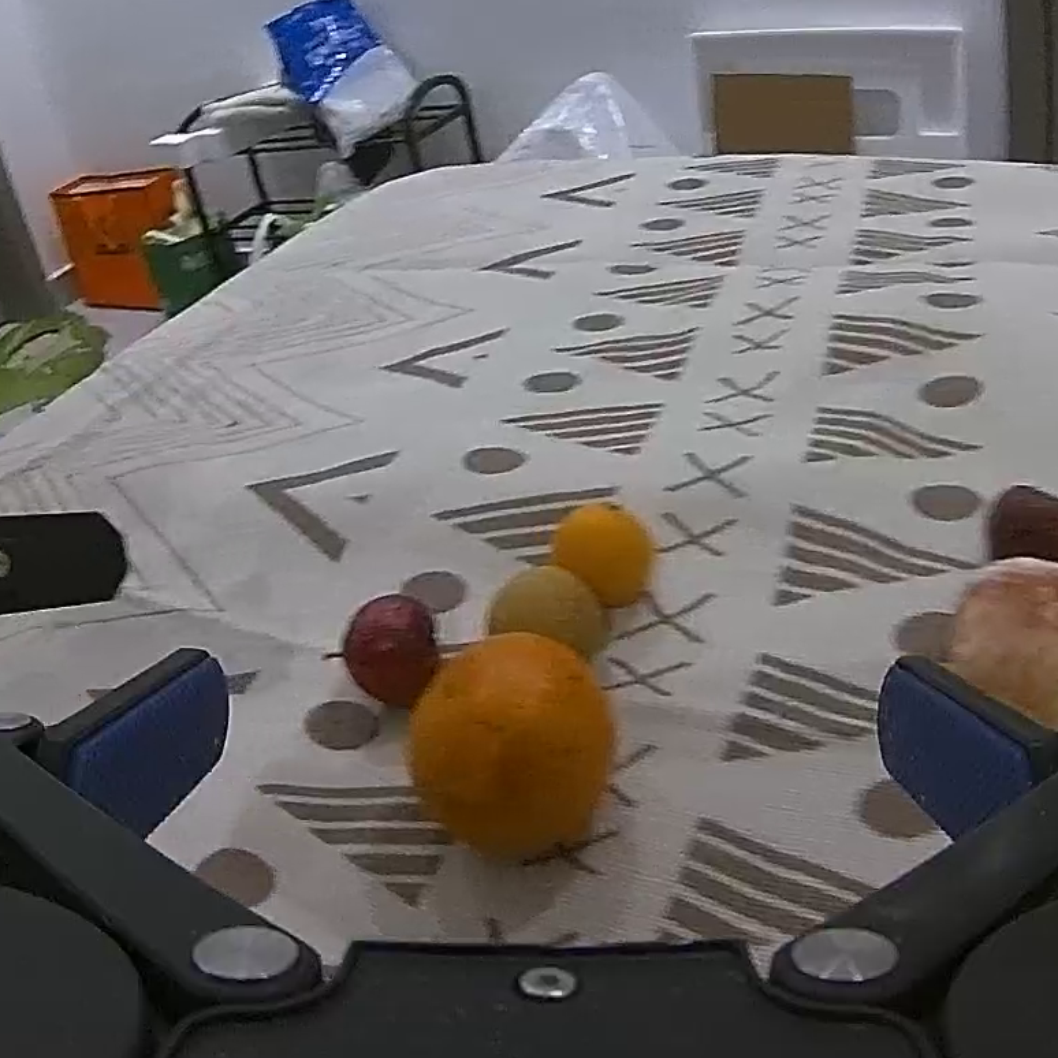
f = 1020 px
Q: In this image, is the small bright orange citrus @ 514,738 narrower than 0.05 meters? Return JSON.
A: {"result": true}
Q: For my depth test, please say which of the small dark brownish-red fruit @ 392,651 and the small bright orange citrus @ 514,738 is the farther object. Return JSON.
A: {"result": "small dark brownish-red fruit"}
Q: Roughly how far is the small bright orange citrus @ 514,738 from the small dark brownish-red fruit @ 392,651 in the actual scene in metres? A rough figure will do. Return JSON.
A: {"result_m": 0.06}
